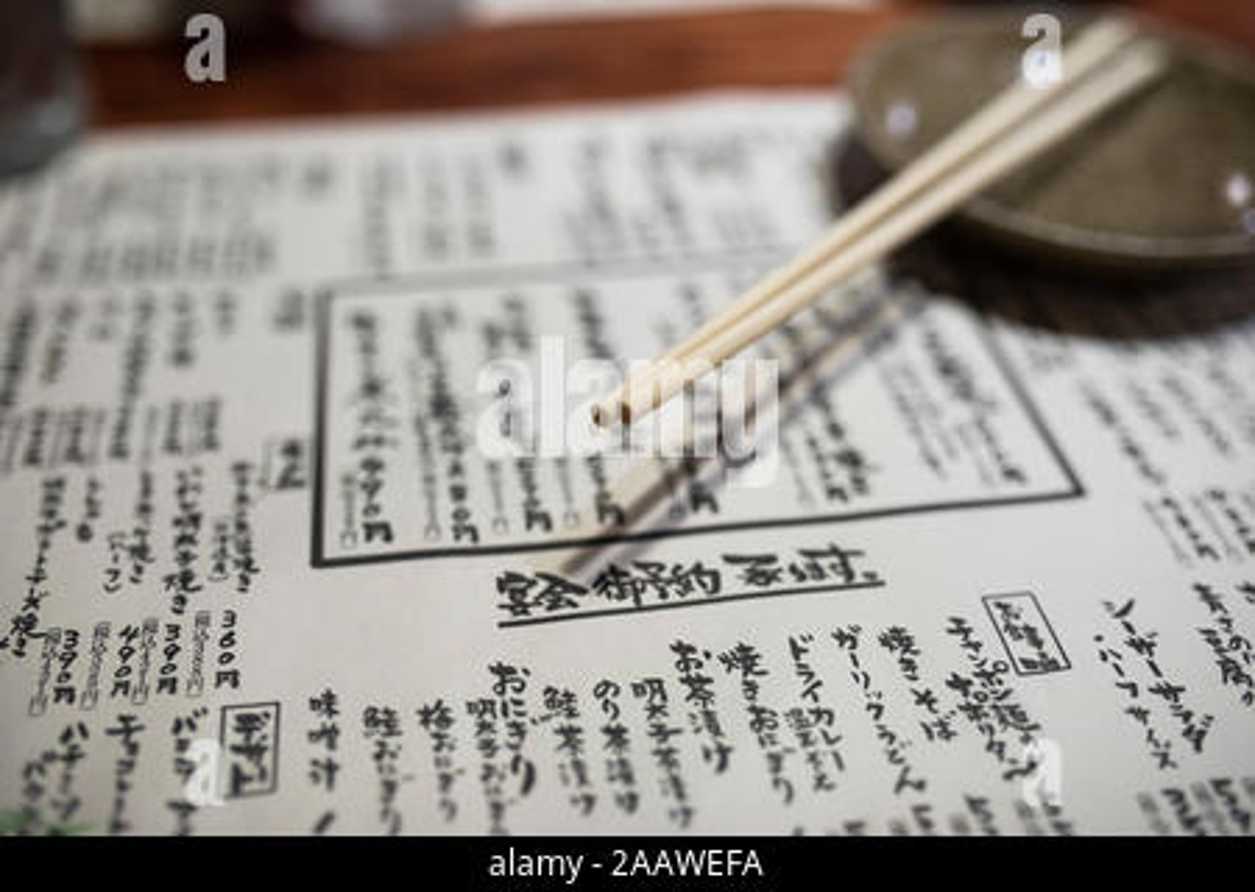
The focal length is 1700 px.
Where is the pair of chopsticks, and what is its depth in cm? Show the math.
Position in the image: (907, 202)
Opposite edges: (601, 425), (1147, 40)
Apparent size = sqrt((1147 - 601)^2 + (425 - 40)^2) = 668 px
Physical size ≈ 15.7 cm
Depth = focal length * physical size / apparent size = 1700 * 15.7 / 668 = 40.0 cm
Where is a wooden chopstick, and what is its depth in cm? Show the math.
Position in the image: (863, 224)
Opposite edges: (595, 419), (1130, 29)
Apparent size = sqrt((1130 - 595)^2 + (419 - 29)^2) = 662 px
Physical size ≈ 15.3 cm
Depth = focal length * physical size / apparent size = 1700 * 15.3 / 662 = 39.3 cm
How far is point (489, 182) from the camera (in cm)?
44.9
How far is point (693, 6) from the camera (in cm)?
51.4
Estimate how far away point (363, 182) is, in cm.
44.7
